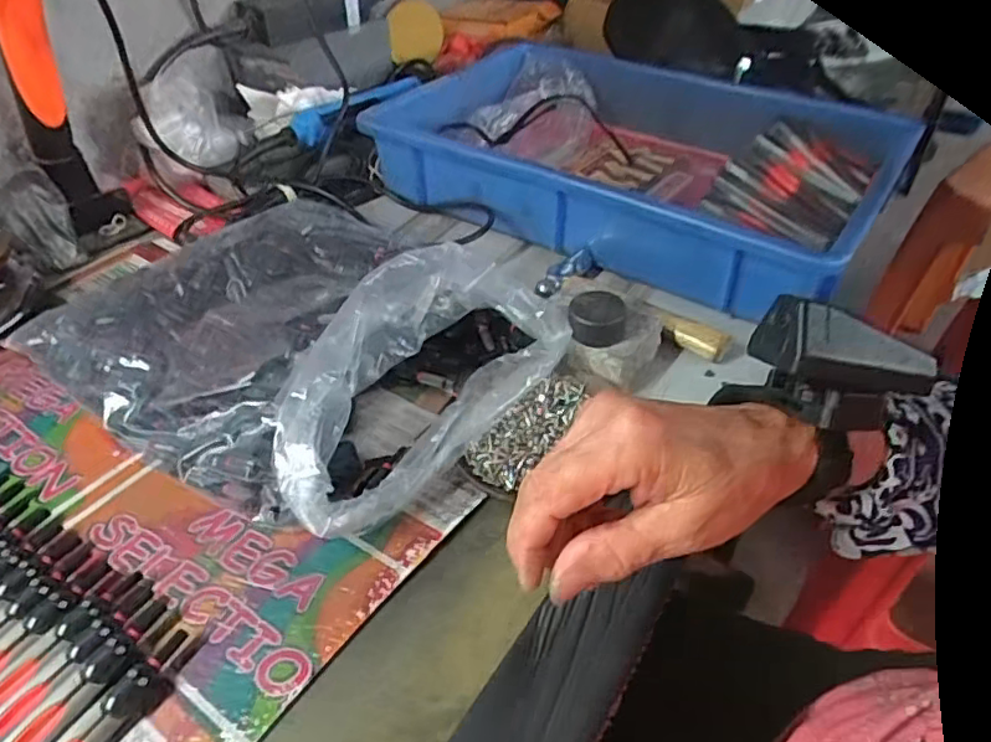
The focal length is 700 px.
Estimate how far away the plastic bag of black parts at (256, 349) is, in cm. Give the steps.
Edge pixels: (12, 342), (566, 324)
Physical span ≈ 37.4 cm
Apparent span = √((566 − 12)² + (342 − 324)²) = 554 px
Depth = focal length × physical span / apparent span = 700 × 37.4 / 554 = 47.3 cm
